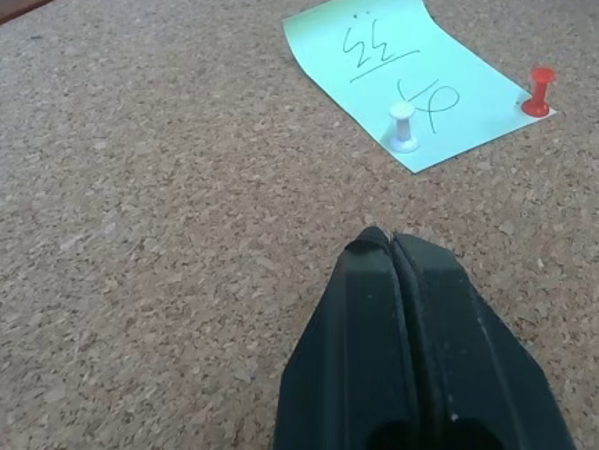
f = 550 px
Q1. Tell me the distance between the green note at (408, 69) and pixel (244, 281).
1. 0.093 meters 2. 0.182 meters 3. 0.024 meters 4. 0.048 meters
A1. 1

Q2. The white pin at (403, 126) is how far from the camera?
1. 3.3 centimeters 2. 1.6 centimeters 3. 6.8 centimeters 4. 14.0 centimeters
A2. 4

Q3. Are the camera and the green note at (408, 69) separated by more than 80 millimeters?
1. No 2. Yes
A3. 2

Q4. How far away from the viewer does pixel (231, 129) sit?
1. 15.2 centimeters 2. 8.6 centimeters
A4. 1

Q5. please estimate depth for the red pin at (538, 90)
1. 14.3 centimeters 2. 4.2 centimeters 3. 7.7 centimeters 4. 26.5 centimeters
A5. 1

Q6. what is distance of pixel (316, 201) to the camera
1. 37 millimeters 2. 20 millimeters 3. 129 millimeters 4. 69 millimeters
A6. 3

